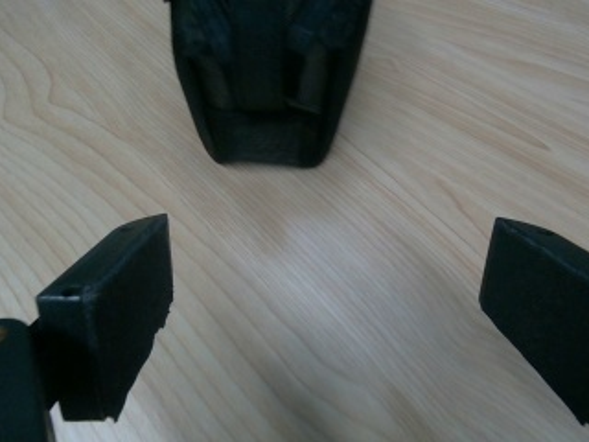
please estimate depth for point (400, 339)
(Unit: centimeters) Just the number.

14.4

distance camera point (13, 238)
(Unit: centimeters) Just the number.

17.1

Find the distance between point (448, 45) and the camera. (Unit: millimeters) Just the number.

255

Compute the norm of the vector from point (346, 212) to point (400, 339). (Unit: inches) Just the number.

2.3

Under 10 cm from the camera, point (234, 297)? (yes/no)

no

